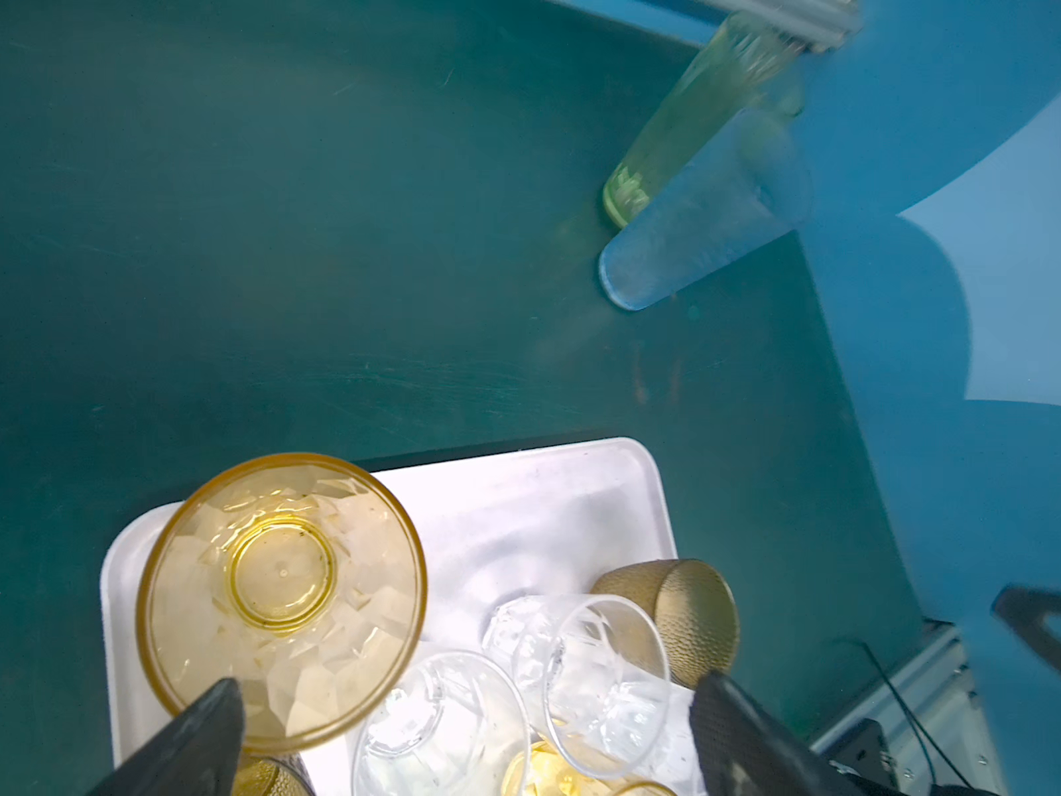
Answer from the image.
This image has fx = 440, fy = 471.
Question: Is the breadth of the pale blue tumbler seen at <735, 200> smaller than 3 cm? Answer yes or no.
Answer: No.

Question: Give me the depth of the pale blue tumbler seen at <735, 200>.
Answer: 11.6 in from the camera.

